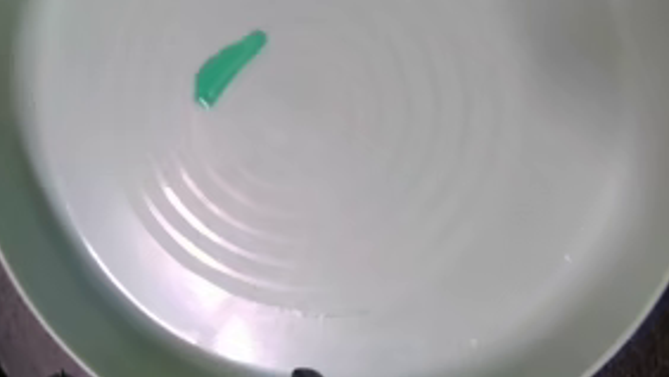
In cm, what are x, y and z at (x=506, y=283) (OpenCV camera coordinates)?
(4.2, 2.4, 20.6)

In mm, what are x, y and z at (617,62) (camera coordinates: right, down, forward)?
(64, -29, 192)

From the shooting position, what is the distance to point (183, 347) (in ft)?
0.742

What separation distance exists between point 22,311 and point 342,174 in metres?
0.114

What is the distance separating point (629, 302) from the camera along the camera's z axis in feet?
0.628

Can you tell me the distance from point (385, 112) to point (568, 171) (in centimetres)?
4.5

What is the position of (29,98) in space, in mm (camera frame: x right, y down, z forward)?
(-91, -27, 220)

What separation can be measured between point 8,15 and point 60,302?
3.41 inches

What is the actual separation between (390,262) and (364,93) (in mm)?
45

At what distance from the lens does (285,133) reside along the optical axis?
209 mm

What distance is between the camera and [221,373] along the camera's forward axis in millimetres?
224

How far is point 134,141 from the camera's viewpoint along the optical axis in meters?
0.217

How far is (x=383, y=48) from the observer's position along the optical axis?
0.658 ft

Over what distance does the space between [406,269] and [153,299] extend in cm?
7.4

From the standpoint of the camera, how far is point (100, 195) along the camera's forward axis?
0.222 m

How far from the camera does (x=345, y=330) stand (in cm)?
21.7

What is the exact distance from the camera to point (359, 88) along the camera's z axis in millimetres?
204
